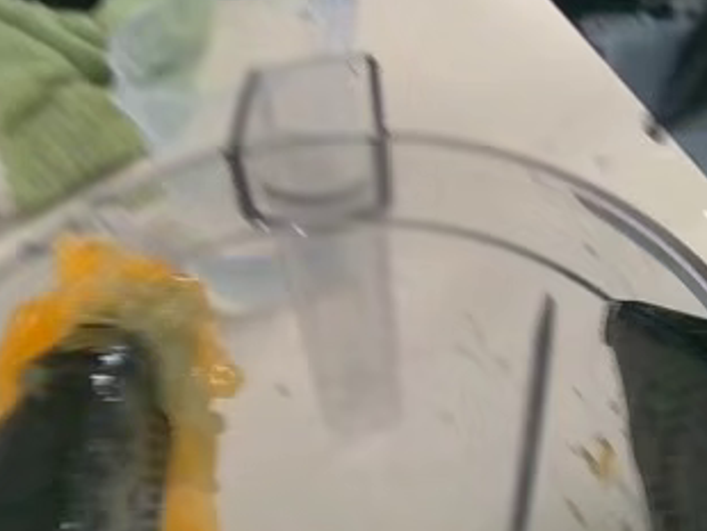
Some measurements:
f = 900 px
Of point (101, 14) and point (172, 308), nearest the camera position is point (172, 308).
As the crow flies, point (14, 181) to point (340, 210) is 30 centimetres.
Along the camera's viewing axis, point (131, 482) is 8 centimetres out.
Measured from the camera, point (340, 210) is 16 centimetres away.
